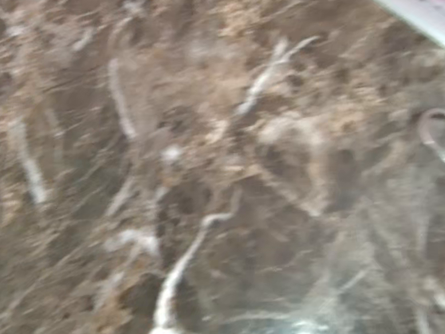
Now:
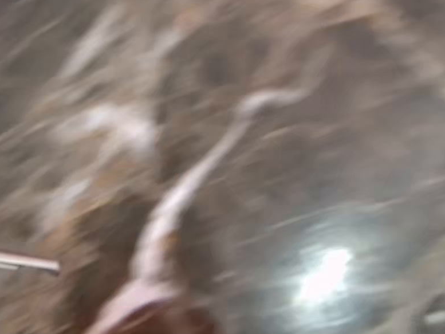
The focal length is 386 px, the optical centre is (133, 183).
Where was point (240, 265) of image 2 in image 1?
[214, 311]
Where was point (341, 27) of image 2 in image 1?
[244, 180]
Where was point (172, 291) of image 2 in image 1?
[178, 331]
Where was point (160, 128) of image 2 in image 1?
[160, 238]
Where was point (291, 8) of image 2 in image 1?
[219, 173]
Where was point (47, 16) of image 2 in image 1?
[96, 185]
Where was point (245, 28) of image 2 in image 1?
[198, 184]
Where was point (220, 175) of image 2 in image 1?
[196, 261]
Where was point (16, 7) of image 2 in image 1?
[79, 182]
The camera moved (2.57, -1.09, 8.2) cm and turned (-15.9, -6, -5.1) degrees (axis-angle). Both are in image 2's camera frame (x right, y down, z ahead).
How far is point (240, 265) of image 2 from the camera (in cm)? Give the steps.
Same point in image 1: (214, 311)
Lens distortion: small, but non-square pixels can throw off triangulation
Depth by eye ≈ 10.1 cm
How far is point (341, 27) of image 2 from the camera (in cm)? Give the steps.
Same point in image 1: (244, 180)
Lens distortion: small, but non-square pixels can throw off triangulation
Depth by eye ≈ 9.4 cm
